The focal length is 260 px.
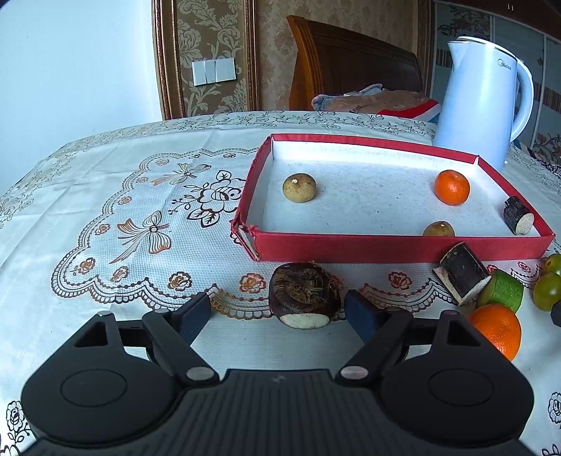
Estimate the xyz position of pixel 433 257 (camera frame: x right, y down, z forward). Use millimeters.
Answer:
(120, 18, 177)

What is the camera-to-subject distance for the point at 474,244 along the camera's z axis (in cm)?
16.4

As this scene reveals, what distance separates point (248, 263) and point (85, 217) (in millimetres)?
209

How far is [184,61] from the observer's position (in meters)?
0.697

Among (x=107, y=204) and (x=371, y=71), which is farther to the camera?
(x=371, y=71)

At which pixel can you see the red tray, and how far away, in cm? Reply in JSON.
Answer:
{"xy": [386, 247], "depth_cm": 17.0}

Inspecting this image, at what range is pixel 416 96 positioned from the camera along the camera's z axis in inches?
57.92

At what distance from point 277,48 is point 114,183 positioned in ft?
3.388

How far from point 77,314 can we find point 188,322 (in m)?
0.116

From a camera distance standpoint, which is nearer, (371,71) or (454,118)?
(454,118)

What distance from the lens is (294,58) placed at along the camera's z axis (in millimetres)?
1056

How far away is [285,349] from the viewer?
0.452 feet

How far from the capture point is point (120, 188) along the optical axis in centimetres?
29.0

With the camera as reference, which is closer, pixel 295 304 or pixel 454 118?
pixel 295 304

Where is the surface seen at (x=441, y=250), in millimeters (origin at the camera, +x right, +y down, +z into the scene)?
(123, 13, 170)

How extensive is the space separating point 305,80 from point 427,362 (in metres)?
1.223

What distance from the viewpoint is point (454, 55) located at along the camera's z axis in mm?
281

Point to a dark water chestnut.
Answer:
(304, 295)

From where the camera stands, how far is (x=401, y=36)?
5.392ft
